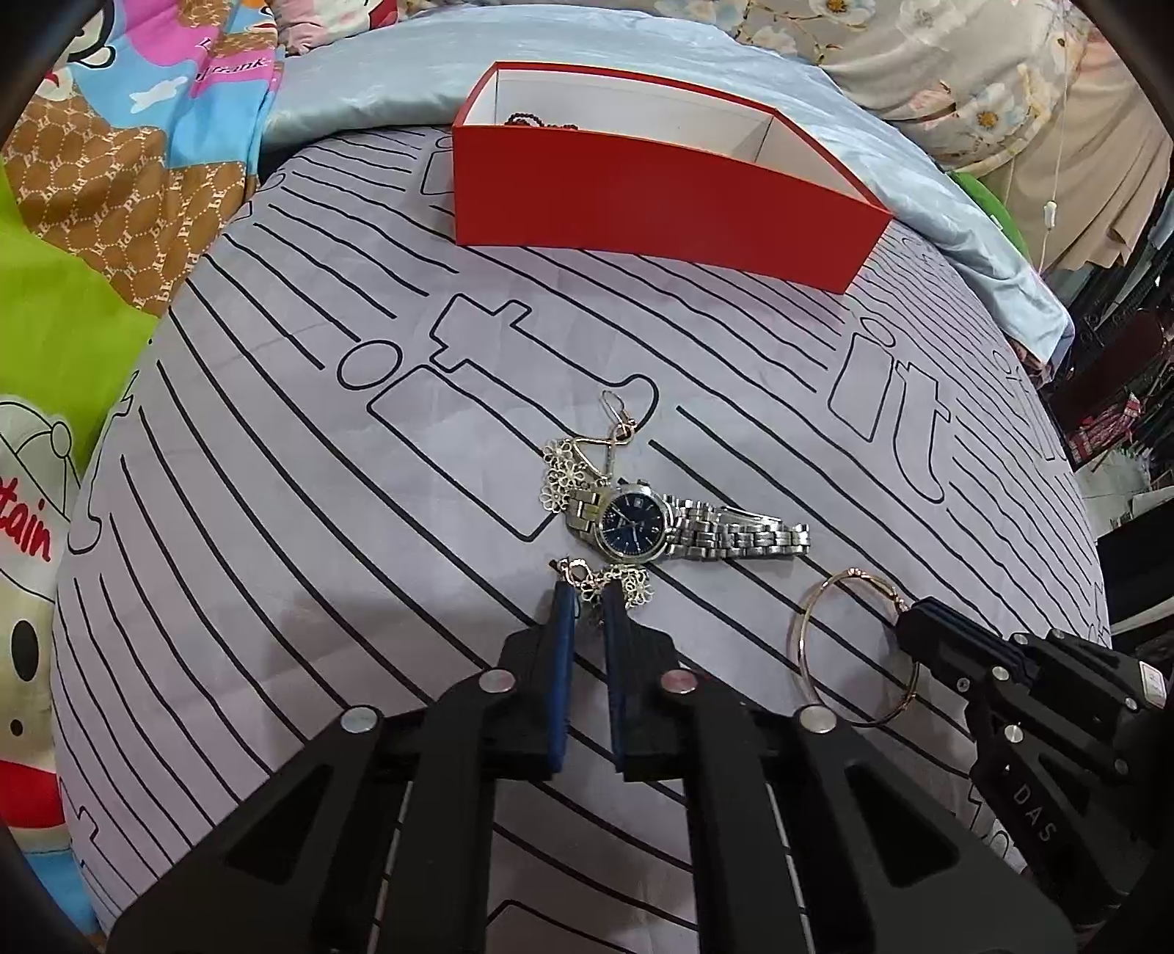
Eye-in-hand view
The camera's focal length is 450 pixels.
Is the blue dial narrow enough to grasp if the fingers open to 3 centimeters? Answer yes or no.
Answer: yes
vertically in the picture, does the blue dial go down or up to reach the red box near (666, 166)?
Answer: up
